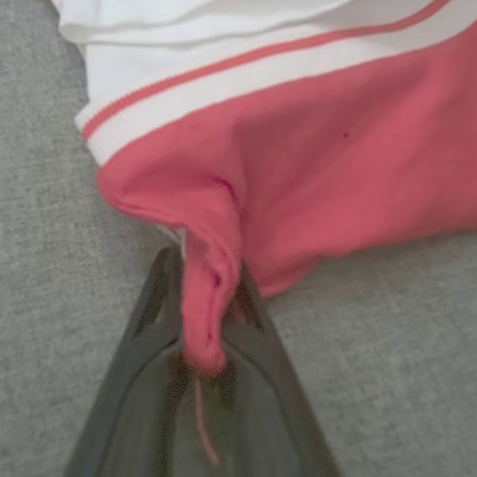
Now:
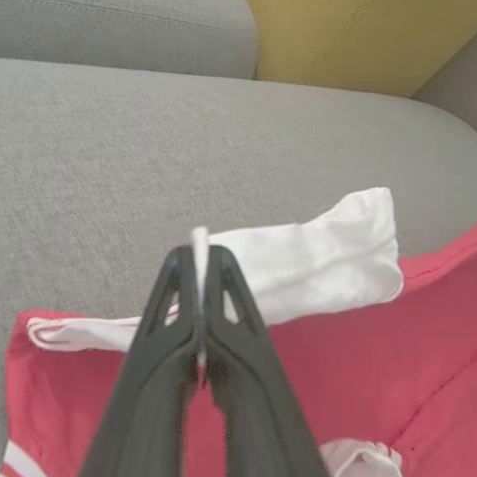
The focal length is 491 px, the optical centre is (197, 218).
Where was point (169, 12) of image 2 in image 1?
out of view
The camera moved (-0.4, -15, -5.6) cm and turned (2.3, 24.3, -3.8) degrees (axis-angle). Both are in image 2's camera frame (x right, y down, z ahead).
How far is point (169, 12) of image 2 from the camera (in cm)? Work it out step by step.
Match in image 1: out of view, so can't triangulate
Estimated depth ≈ 54.7 cm
